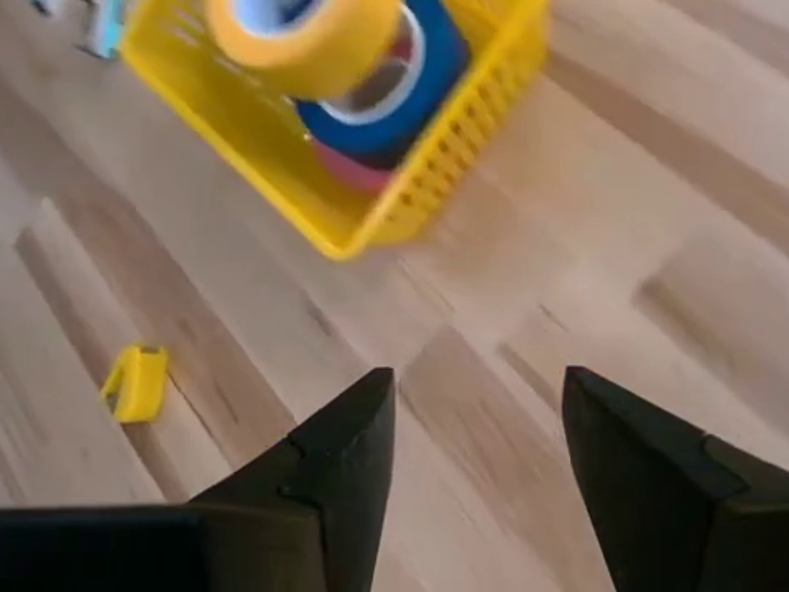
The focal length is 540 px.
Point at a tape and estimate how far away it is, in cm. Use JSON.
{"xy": [311, 43], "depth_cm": 15.6}
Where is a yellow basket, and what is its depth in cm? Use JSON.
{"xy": [240, 115], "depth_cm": 22.7}
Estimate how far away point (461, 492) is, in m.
0.205
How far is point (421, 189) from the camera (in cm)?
17.7
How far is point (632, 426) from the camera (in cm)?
7.8
